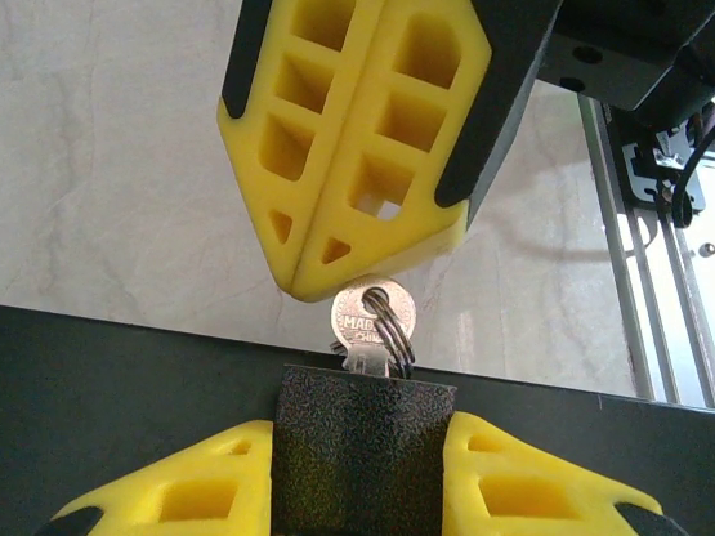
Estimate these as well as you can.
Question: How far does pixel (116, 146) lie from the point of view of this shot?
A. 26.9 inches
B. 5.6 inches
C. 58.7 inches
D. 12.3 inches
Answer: D.

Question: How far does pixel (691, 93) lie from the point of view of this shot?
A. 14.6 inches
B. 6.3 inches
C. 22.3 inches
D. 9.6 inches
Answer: A.

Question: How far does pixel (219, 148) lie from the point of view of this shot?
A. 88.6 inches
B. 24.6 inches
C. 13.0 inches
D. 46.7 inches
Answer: C.

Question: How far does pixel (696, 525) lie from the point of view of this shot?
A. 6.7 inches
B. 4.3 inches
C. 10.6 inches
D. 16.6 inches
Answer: B.

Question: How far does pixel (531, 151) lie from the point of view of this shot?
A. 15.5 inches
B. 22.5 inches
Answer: A.

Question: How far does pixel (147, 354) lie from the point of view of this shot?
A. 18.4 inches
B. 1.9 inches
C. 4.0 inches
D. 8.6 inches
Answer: C.

